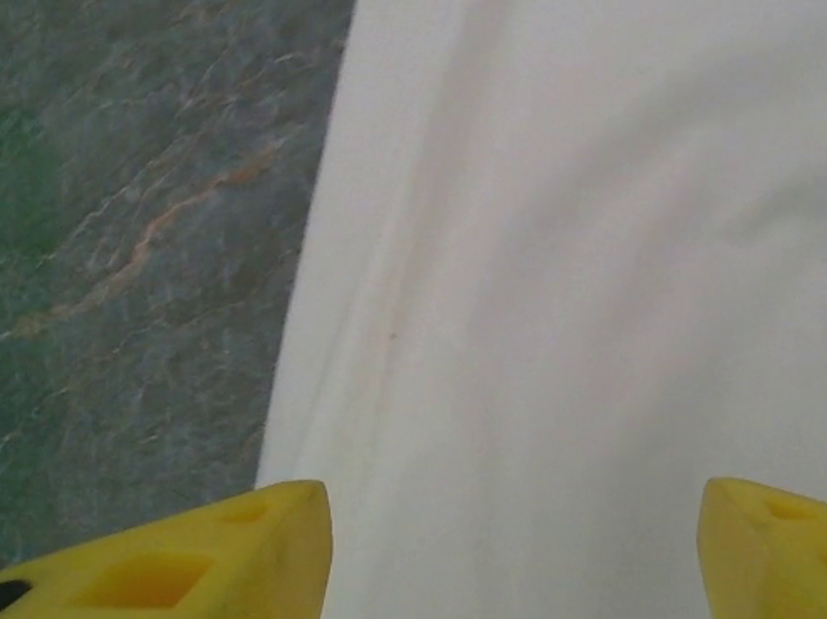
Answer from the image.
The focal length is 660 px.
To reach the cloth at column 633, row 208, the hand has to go right.
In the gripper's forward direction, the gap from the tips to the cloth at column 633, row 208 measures 117 millimeters.
